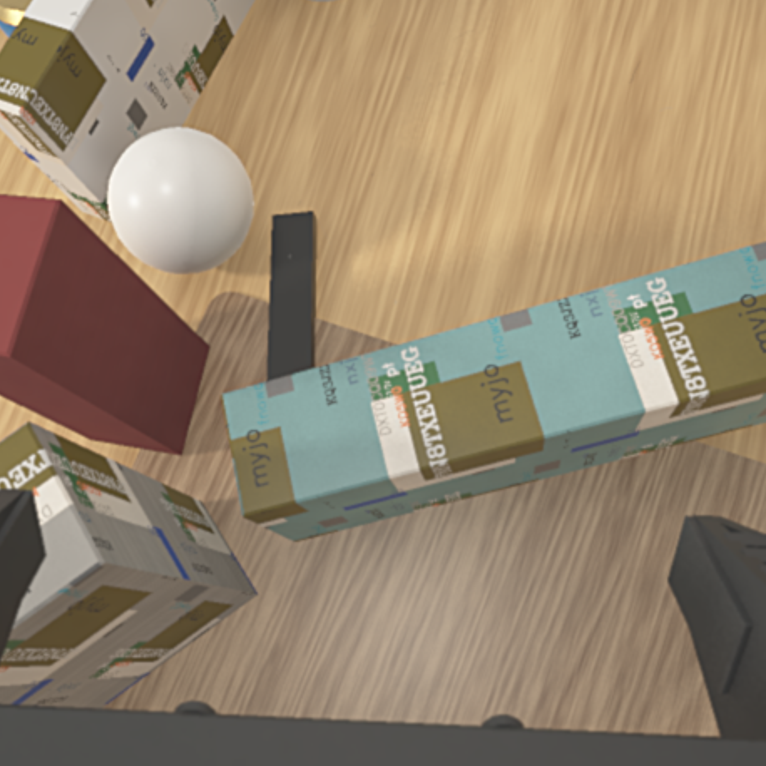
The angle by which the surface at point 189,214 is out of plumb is 41°.
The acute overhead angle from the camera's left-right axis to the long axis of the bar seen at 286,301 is 89°.
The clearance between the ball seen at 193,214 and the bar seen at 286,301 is 0.3 inches.
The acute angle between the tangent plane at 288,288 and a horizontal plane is 0°.
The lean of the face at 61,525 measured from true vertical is 90°.
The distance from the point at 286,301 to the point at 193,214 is 1.9 inches.
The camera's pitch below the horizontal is 70°.
